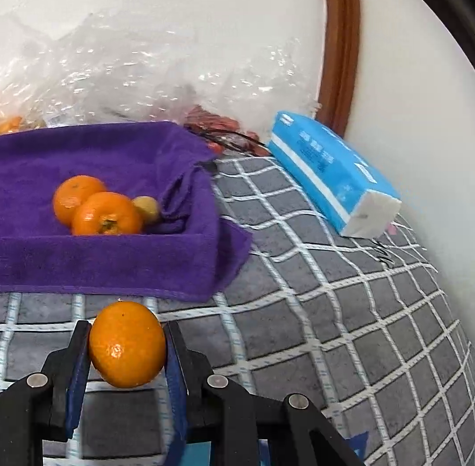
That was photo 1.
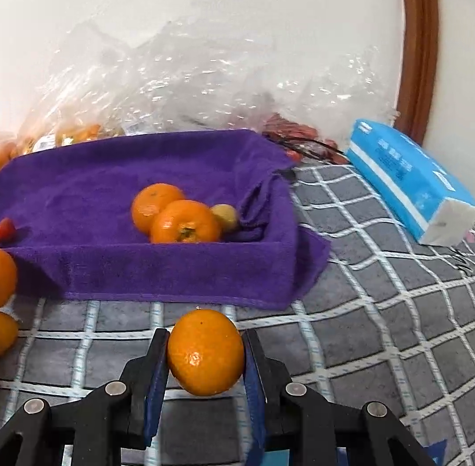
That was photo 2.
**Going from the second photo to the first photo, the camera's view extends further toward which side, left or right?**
right

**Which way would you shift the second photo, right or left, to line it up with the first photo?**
left

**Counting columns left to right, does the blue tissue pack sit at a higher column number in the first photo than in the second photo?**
no

